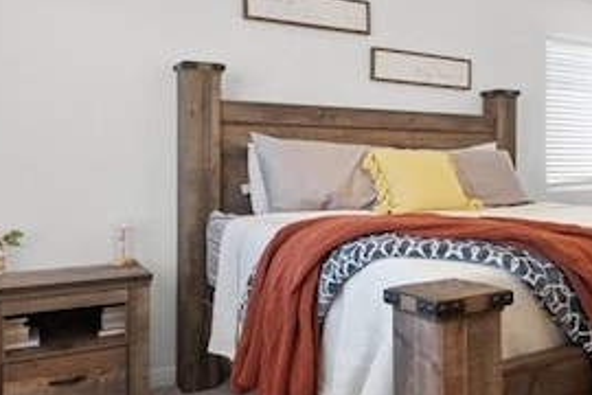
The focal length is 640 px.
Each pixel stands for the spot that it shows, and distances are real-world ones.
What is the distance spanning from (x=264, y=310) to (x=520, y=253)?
91 cm

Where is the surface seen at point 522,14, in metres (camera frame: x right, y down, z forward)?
(1.62, -1.32, 4.33)

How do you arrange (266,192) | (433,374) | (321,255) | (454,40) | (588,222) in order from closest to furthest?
(433,374), (321,255), (588,222), (266,192), (454,40)

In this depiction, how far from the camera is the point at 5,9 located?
319 cm

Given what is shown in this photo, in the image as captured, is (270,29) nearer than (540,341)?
No

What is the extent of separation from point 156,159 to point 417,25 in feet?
5.80

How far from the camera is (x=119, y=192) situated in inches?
133

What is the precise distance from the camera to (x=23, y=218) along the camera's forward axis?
10.6 ft

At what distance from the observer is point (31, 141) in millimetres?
3235

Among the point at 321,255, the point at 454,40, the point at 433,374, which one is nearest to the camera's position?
the point at 433,374

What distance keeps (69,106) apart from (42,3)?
470 millimetres

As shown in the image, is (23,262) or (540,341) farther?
(23,262)

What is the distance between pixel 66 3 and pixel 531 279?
2626 millimetres

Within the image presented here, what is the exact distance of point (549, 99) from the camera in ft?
14.7

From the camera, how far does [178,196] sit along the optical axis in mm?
3417

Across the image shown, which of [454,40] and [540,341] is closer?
[540,341]

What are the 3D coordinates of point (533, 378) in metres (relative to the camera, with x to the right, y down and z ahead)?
(0.54, 0.41, 1.40)

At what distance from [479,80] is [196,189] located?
203 cm

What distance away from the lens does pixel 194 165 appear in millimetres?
3368

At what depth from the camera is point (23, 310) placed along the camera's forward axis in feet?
9.06

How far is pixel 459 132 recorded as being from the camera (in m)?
4.00

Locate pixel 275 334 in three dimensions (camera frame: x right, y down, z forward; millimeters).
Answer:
(-42, 400, 1990)

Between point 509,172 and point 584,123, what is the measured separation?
5.08 ft
